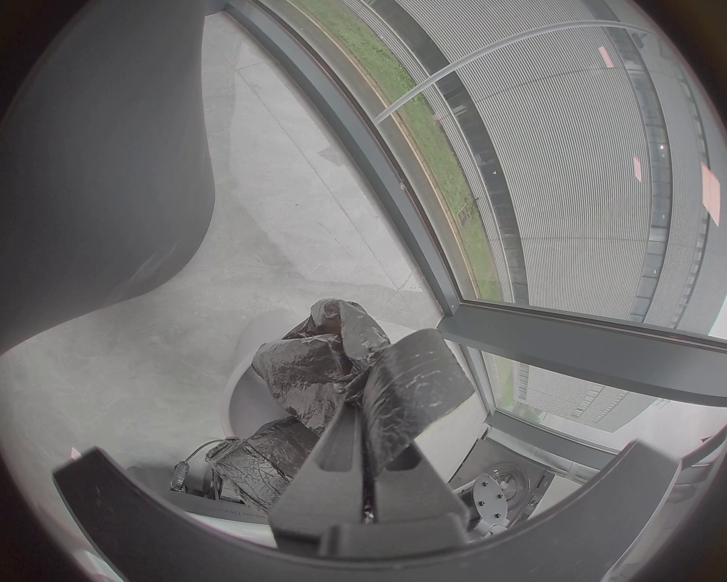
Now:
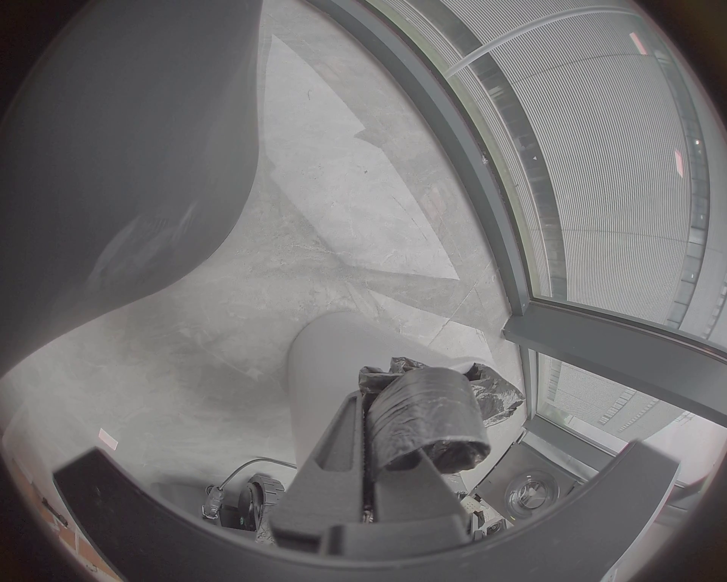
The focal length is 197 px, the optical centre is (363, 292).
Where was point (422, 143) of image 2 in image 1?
[346, 177]
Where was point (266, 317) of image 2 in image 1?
[221, 315]
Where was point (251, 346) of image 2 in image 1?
[210, 338]
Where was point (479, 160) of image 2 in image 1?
[397, 185]
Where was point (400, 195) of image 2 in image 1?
[324, 221]
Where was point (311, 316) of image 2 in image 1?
[255, 314]
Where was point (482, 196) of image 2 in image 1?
[400, 216]
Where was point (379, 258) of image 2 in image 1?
[307, 270]
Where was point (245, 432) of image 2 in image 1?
[207, 414]
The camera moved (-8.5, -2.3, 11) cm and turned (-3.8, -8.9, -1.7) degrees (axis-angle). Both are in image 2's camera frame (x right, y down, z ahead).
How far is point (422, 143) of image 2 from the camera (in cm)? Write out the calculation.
In image 1: (346, 177)
Lens distortion: too large to triangulate
Estimated depth: about 33.9 cm
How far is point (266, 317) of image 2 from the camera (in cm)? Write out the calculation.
In image 1: (221, 315)
Lens distortion: too large to triangulate
Estimated depth: about 28.5 cm
